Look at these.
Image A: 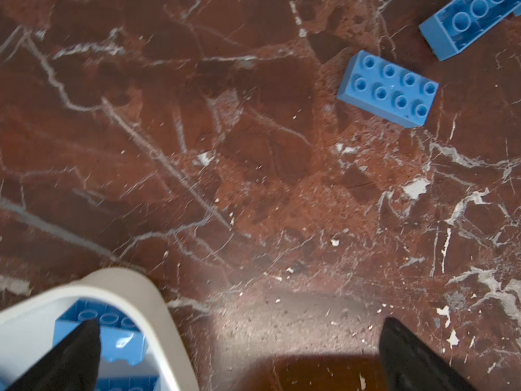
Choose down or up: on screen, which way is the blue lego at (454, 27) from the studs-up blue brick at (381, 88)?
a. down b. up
b
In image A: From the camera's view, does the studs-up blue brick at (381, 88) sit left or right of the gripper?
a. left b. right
b
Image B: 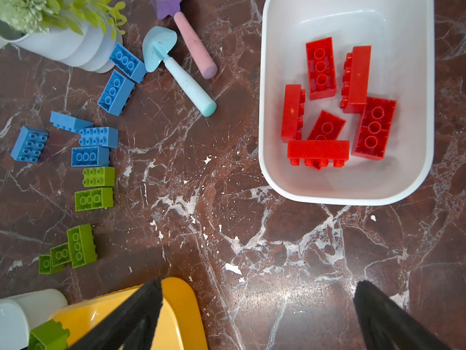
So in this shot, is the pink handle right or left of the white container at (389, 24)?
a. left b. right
a
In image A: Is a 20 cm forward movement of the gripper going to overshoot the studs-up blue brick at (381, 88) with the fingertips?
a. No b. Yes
b
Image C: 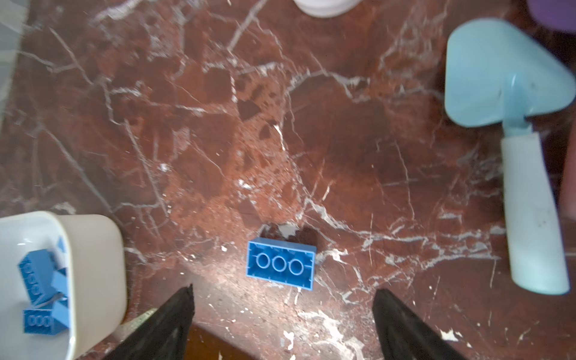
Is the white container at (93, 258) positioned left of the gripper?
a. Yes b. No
a
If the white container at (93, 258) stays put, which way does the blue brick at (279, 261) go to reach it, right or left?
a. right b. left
b
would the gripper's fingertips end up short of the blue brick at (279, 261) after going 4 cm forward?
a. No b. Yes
b
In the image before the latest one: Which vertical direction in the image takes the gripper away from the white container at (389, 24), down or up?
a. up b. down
b
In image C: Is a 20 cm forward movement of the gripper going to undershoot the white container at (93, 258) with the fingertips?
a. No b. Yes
a
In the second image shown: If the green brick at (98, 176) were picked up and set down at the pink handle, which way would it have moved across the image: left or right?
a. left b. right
b
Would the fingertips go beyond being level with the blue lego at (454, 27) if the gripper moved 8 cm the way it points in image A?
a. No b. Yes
a
